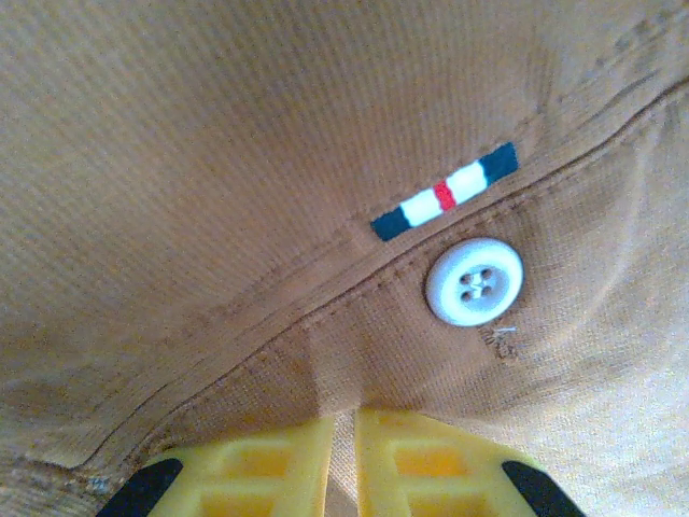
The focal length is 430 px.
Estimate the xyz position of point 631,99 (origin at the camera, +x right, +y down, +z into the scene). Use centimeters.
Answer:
(4.9, -2.7, 6.9)

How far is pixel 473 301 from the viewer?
0.250 ft

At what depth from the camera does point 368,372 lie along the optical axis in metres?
0.08

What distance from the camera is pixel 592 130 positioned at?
6.9cm

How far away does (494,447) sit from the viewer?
0.07 m

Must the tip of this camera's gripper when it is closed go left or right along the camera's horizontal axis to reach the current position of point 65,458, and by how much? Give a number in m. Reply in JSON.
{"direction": "left", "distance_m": 0.048}

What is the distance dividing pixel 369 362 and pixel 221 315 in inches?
1.13

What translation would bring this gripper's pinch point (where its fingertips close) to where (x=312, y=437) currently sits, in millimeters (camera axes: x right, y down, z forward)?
(-5, -4, -22)

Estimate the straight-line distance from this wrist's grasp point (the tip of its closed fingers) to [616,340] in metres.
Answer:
0.06

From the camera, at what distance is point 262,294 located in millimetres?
68

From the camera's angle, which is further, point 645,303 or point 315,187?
point 645,303

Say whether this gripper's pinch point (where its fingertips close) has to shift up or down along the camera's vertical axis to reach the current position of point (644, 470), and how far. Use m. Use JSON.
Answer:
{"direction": "down", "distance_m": 0.028}

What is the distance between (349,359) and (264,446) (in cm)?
2.1

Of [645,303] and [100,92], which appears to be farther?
[645,303]

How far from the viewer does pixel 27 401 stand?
2.59 inches

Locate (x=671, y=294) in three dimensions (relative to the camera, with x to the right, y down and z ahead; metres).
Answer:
(0.075, 0.007, 0.093)

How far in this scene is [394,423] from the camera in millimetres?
77

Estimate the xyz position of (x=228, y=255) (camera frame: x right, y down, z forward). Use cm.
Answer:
(-1.6, -0.1, 6.2)

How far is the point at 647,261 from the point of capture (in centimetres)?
8.9

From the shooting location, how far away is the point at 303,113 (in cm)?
5.6

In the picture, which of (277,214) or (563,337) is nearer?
(277,214)

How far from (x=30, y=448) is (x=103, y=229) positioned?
0.04 metres

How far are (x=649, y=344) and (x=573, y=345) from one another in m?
0.02

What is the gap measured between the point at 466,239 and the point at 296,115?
0.116 ft

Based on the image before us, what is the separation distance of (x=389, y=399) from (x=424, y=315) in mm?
20
